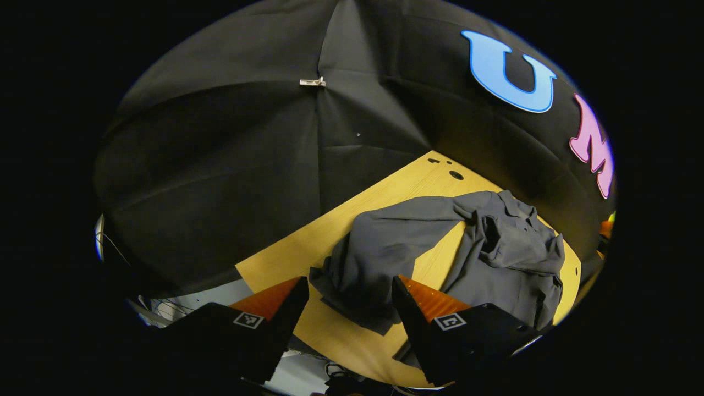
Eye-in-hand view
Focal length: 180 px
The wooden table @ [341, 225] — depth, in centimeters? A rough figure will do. 27 centimeters
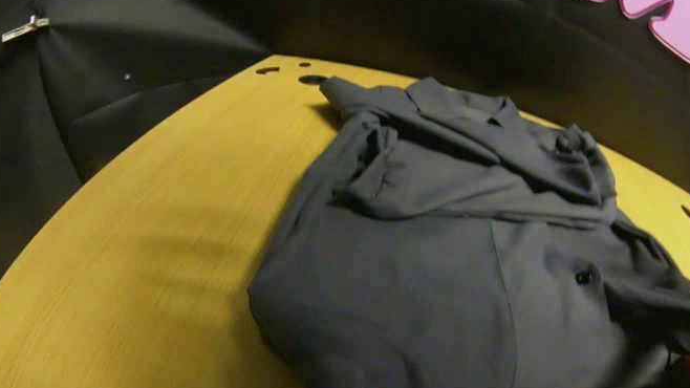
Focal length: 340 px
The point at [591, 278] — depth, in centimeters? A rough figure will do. 24 centimeters
